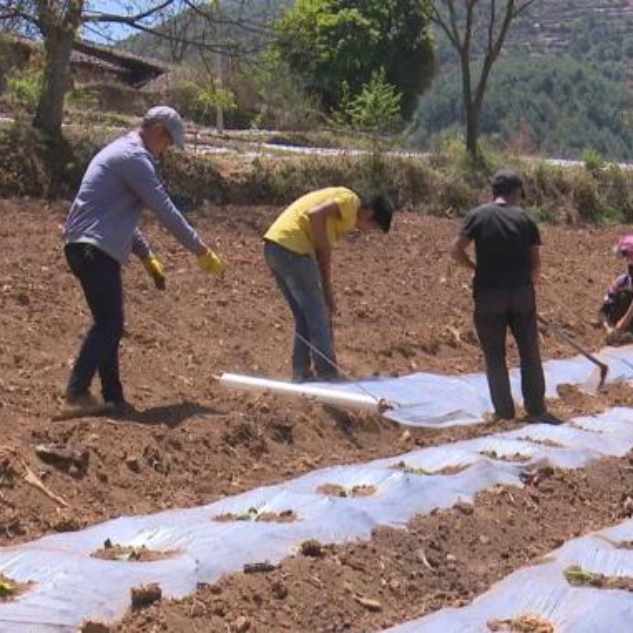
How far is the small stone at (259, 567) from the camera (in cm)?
410.2
